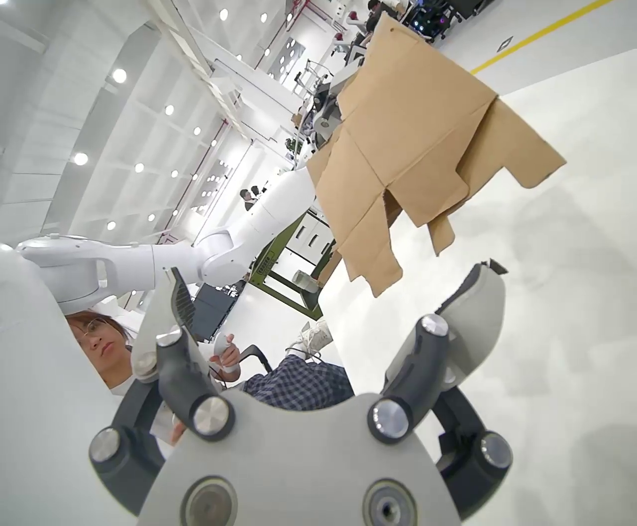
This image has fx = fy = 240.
How far back from the lens is the point at column 179, row 211?
636.4 cm
How far back from the lens is the point at column 427, row 292?
36.0 cm
How far back from the lens is the point at column 374, row 347?
40.4 cm
How far back from the lens is the point at column 135, row 390?
6.8 cm
How far back from the lens is the point at column 110, row 157?
406.7 cm
How far back from the lens is the point at column 117, row 270?
40.2 cm
Length of the straight line joining the point at column 220, row 128 and the point at column 374, row 347?
751.2 cm
If I'm looking through this camera, how far away is the point at column 220, row 128?
638.0 cm
